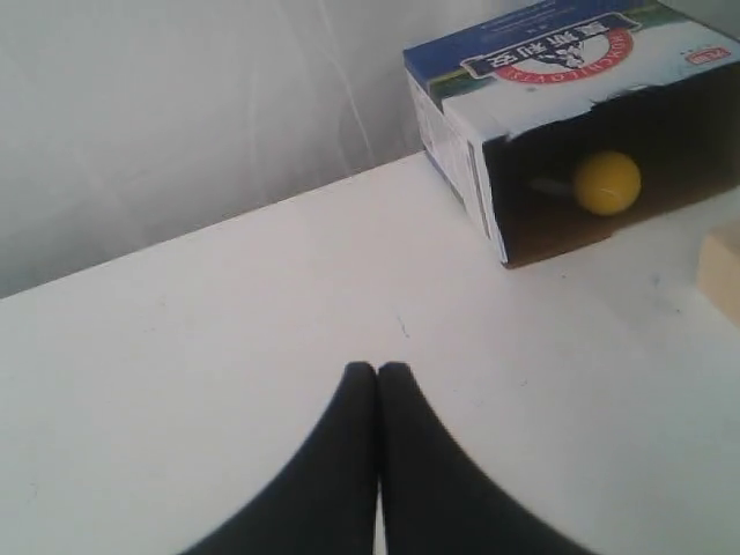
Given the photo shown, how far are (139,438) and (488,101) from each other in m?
0.410

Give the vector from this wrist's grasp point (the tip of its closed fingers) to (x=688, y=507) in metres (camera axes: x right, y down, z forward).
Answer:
(0.190, 0.121, 0.224)

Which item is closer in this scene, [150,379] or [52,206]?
[150,379]

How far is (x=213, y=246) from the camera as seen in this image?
0.653m

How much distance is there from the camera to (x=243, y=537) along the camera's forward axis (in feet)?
0.201

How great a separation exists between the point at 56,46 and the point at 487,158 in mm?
464

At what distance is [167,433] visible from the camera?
46.6 centimetres

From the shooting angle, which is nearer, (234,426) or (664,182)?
(234,426)

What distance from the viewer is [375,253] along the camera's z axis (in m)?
0.583

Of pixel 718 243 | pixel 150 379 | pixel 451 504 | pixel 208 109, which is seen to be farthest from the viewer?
pixel 208 109

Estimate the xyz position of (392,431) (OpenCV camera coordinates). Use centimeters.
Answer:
(0.4, 2.8, 8.8)

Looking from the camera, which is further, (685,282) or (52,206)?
(52,206)

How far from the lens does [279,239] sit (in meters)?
0.639

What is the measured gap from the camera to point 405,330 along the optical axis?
1.624 feet

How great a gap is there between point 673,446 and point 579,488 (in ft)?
0.222

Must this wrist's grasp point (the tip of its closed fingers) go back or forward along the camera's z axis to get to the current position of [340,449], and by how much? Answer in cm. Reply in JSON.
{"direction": "back", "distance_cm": 3.7}

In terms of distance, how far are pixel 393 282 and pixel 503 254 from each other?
0.106 meters

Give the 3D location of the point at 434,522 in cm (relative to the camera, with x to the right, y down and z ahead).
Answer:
(0.7, 3.1, 6.5)

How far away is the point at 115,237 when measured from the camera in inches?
29.36

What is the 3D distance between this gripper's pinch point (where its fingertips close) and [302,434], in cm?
33.9

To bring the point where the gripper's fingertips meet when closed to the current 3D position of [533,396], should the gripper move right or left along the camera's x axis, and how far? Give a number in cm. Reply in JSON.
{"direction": "right", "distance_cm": 12.1}

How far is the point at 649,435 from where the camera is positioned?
0.382 m

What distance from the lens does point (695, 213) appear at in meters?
0.526

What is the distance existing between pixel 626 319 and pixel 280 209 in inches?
15.87

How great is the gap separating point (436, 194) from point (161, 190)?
1.142ft

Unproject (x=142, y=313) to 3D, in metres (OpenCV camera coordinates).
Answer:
(-0.231, 0.064, 0.586)

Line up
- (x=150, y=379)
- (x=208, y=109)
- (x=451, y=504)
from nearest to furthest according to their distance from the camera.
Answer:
(x=451, y=504) → (x=150, y=379) → (x=208, y=109)
